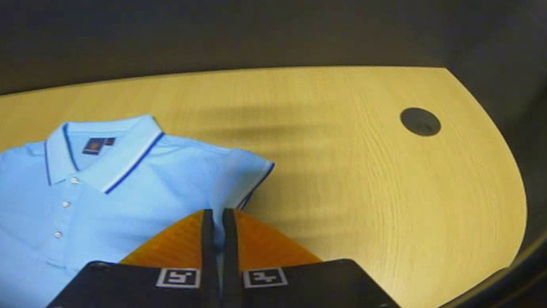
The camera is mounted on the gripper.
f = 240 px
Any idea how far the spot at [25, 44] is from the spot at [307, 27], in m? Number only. 0.436
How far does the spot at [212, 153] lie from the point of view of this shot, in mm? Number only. 230
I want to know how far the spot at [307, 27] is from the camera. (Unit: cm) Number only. 26.1
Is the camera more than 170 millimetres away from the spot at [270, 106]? yes
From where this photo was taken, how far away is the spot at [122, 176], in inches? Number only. 7.9
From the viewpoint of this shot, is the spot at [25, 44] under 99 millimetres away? no
